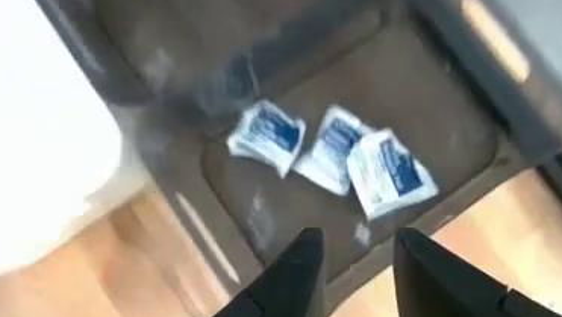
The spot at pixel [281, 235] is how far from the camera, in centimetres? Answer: 31.3
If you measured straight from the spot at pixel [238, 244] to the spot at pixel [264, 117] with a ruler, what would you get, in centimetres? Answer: 8.3
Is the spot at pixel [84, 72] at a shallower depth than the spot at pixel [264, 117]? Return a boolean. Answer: true
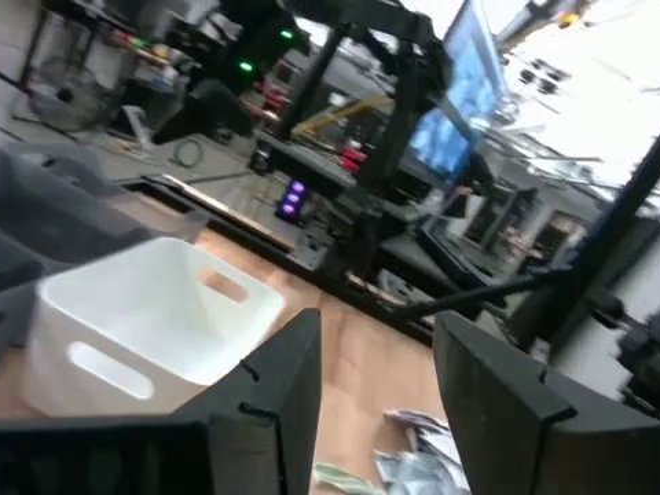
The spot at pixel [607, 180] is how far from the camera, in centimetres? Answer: 391.6
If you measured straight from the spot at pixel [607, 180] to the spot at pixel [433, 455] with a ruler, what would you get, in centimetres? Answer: 435.5
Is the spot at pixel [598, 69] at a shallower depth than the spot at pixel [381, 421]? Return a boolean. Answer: false
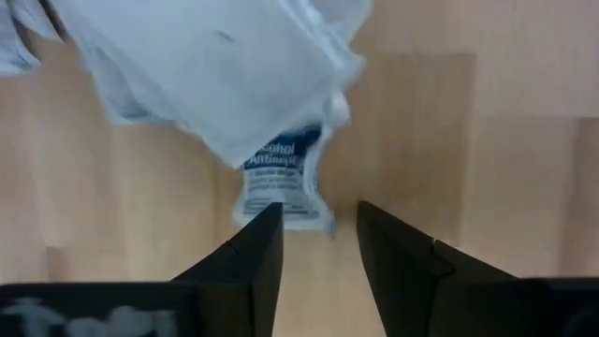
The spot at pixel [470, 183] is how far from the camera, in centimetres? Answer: 10.4
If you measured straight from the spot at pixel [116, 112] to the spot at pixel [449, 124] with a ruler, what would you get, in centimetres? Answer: 11.3
